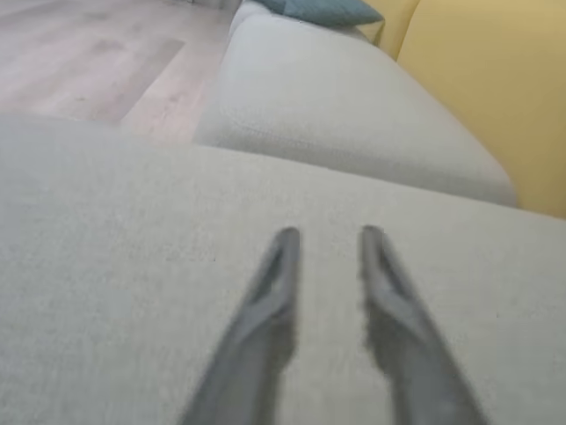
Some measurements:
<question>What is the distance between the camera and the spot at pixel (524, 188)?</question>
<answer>0.771 metres</answer>
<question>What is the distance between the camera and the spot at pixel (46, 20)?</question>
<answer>2.027 metres</answer>
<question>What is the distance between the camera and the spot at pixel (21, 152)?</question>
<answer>0.382 metres</answer>
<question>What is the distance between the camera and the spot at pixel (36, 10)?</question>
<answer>2.130 metres</answer>
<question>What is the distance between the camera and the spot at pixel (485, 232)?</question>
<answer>0.429 metres</answer>
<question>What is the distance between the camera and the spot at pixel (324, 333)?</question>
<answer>0.265 metres</answer>
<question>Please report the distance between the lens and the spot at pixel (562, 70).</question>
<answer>0.736 metres</answer>
